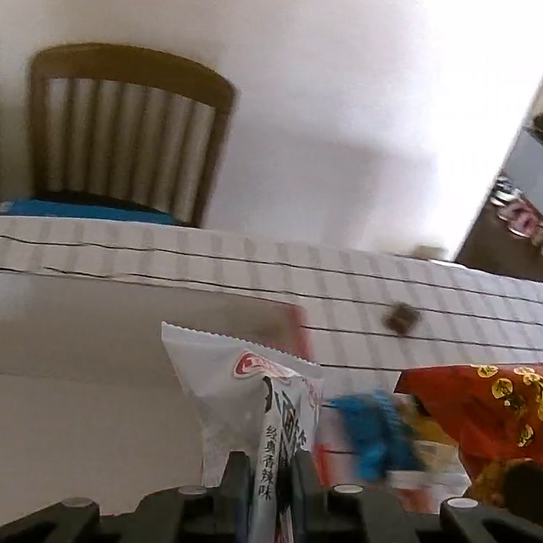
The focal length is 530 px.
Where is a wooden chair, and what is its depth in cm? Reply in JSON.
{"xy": [127, 138], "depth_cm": 101.9}
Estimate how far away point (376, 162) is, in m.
1.200
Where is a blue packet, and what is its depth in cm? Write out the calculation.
Position in the image: (373, 433)
Edge pixels: (360, 394), (390, 474)
Span in the image = sqrt((390 - 360)**2 + (474 - 394)**2) = 85 px
Physical span ~ 6.8 cm
Depth = focal length * physical span / span in the image = 530 * 6.8 / 85 = 42.4 cm
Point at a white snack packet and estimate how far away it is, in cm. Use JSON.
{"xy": [253, 404], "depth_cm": 14.1}
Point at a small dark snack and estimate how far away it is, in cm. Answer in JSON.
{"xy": [402, 317], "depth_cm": 51.6}
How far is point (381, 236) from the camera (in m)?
1.372
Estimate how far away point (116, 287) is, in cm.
33.3
